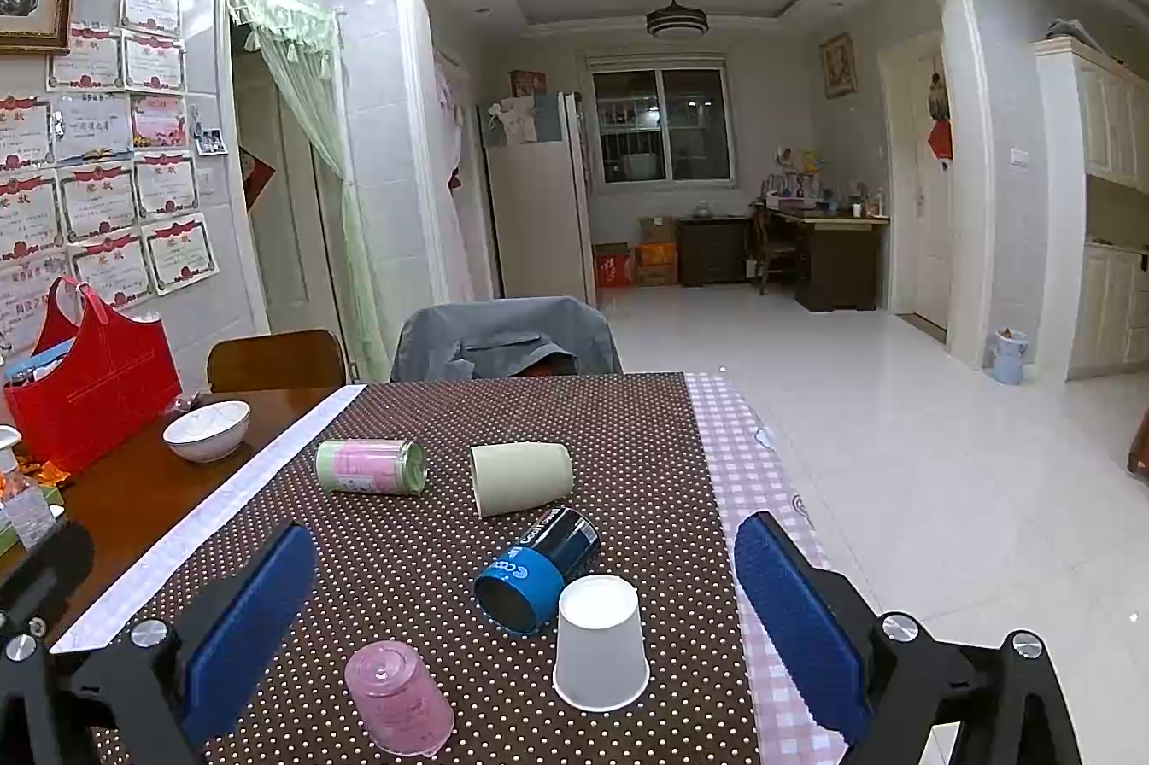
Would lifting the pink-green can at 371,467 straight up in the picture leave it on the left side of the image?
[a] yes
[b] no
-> [a]
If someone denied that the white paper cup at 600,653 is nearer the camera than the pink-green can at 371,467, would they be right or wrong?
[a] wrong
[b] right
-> [a]
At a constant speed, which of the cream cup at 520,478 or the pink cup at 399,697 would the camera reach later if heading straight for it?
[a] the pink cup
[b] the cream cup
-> [b]
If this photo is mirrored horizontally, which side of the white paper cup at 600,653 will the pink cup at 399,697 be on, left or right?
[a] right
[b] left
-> [a]
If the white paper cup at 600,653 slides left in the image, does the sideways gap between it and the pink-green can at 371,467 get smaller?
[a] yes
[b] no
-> [a]
